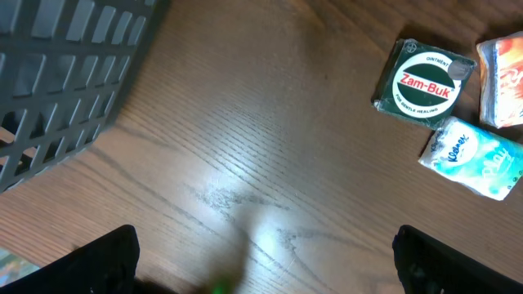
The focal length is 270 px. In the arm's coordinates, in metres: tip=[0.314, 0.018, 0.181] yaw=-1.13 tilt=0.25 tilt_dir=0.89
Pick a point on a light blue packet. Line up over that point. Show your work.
Light blue packet: pixel (472, 156)
Going straight down, the gripper lands at: (282, 137)
Offset right in the image ≈ 0.170 m
Offset up in the image ≈ -0.005 m
Image right, in the arm's axes = (cos(yaw), sin(yaw)) = (cos(-1.13), sin(-1.13)) = (0.427, -0.904)
Image up, in the arm's axes = (-sin(yaw), cos(yaw)) = (0.904, 0.427)
Move = offset right × image right + offset up × image up = 0.170 × (0.427, -0.904) + (-0.005) × (0.904, 0.427) = (0.068, -0.156) m
New position = tip + move = (0.314, 0.018) + (0.068, -0.156) = (0.382, -0.138) m
Distance to move = √(0.068² + (-0.156)²) = 0.170 m
Already lined up (within 0.02 m)? 0.170 ≥ 0.02, so no
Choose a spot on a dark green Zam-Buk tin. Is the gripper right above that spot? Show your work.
Dark green Zam-Buk tin: pixel (427, 73)
Going straight down, the gripper lands at: (282, 137)
Offset right in the image ≈ 0.124 m
Offset up in the image ≈ 0.066 m
Image right, in the arm's axes = (cos(yaw), sin(yaw)) = (cos(-1.13), sin(-1.13)) = (0.427, -0.904)
Image up, in the arm's axes = (-sin(yaw), cos(yaw)) = (0.904, 0.427)
Move = offset right × image right + offset up × image up = 0.124 × (0.427, -0.904) + 0.066 × (0.904, 0.427) = (0.113, -0.084) m
New position = tip + move = (0.314, 0.018) + (0.113, -0.084) = (0.427, -0.066) m
Distance to move = √(0.113² + (-0.084)²) = 0.141 m
Lined up (within 0.02 m)? 0.141 ≥ 0.02, so no
